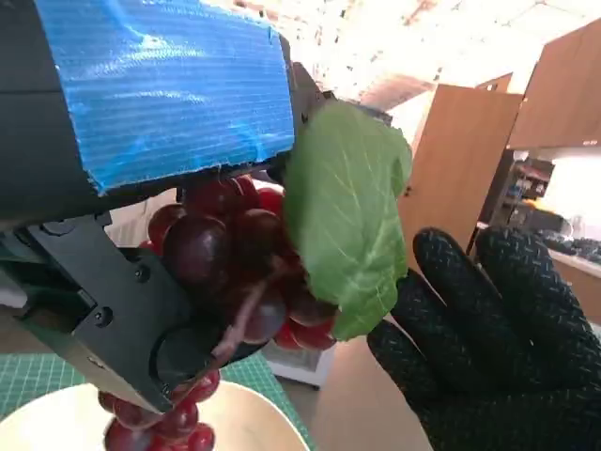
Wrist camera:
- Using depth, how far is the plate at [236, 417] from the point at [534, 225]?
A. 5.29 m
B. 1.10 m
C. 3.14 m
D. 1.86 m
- C. 3.14 m
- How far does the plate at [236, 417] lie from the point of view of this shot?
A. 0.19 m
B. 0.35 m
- B. 0.35 m
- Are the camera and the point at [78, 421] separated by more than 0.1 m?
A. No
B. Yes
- B. Yes
